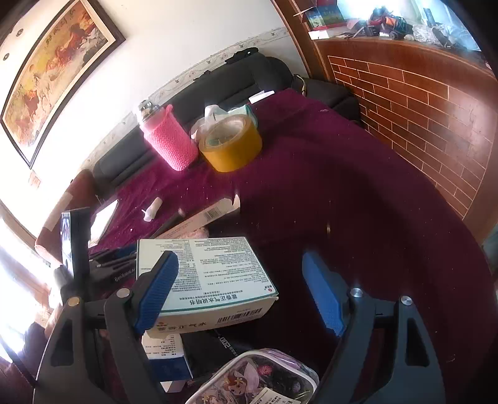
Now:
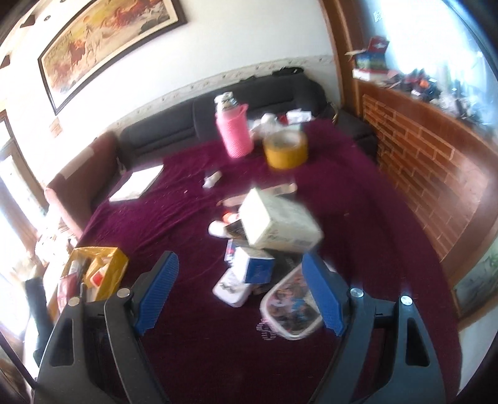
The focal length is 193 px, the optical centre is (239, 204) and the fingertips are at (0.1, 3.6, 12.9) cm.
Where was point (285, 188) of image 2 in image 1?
[224, 206]
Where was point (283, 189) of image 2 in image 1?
[222, 209]
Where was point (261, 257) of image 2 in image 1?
[164, 354]
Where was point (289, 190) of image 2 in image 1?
[233, 207]
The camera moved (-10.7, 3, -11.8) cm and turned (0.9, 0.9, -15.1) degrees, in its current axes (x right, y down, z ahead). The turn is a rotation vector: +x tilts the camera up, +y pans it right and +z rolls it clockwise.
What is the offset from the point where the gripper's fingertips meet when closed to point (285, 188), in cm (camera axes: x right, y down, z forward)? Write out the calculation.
Match in image 1: (224, 206)
Lens distortion: small
Corrected for the turn = (224, 206) rotated by (-0.9, -0.9, 15.1) degrees = (221, 205)
Disparity in x = 221 − 285 = -64 px
Pixels from centre = 221 − 239 = -18 px
Depth = (focal length × move right − pixels from centre × move ahead) ÷ disparity = (193 × (-10.7) − (-18) × (-11.8)) ÷ (-64) = (-2065.1 − 212.4) ÷ (-64) = -2277.5 ÷ (-64) = 35.6 cm
Right of the camera ≈ 8.6 cm
Down from the camera ≈ -3.2 cm
From the fingertips = (right, down, depth) − fingertips = (8.6, -3.2, 35.6) − (0.1, 3.6, 12.9) = (8.5, -6.8, 22.7) cm
Between the fingers? no
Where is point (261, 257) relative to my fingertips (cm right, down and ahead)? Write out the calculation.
Match in image 1: (164, 354)
Lens distortion: too large to triangulate
Estimated depth ≈ 21.6 cm
Right of the camera ≈ 2.5 cm
Down from the camera ≈ 6.1 cm
From the fingertips = (right, down, depth) − fingertips = (2.5, 6.1, 21.6) − (0.1, 3.6, 12.9) = (2.4, 2.5, 8.7) cm
Between the fingers? no
